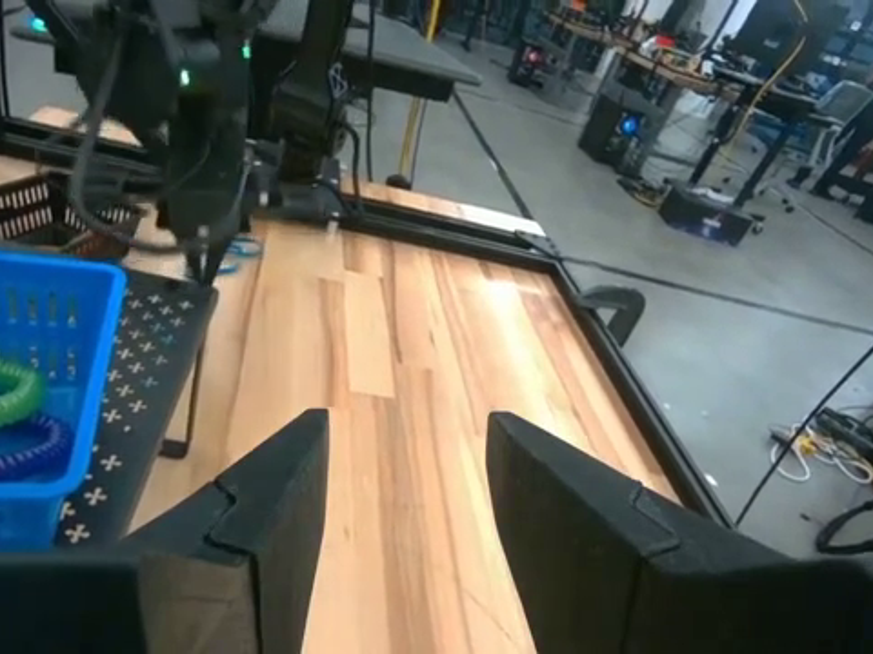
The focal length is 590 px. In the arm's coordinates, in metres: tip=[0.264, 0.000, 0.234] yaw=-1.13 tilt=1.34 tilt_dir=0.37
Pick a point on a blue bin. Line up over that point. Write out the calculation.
Blue bin: at (19, 307)
Spot straight below the gripper: below the picture
Error right in the picture: about -0.129 m
Error up in the picture: about 0.116 m
Picture right, in the arm's axes = (cos(yaw), sin(yaw)) = (cos(-1.13), sin(-1.13)) = (0.427, -0.904)
Picture up, in the arm's axes = (-sin(yaw), cos(yaw)) = (0.904, 0.427)
Move = error right * picture right + error up * picture up = -0.129 * (0.427, -0.904) + 0.116 * (0.904, 0.427) = (0.050, 0.166) m
Target = tip + move = (0.264, 0.000) + (0.050, 0.166) = (0.314, 0.166) m
Length of the move = sqrt(0.050^2 + 0.166^2) = 0.173 m
Lined up already (within 0.02 m)? 0.173 >= 0.02, so no
